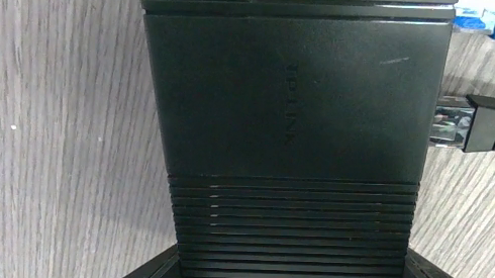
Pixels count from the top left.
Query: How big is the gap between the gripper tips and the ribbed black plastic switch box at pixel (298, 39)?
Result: I estimate 0.078m.
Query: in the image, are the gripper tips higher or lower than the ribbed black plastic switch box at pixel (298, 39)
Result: The gripper tips are lower in the image.
